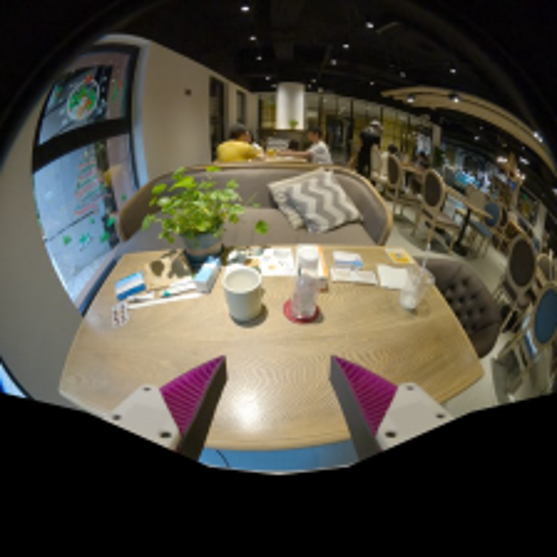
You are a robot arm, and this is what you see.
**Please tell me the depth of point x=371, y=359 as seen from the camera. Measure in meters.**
0.42 meters

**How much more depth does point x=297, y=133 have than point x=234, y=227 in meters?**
2.49 meters

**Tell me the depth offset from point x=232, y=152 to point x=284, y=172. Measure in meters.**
-0.47 meters

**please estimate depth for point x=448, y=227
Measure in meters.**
1.90 meters

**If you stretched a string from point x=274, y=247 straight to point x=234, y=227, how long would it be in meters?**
0.64 meters

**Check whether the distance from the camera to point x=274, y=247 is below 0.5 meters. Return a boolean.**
false

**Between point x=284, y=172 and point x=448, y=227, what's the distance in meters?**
2.00 meters

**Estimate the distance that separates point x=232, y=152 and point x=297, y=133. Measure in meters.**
2.71 meters

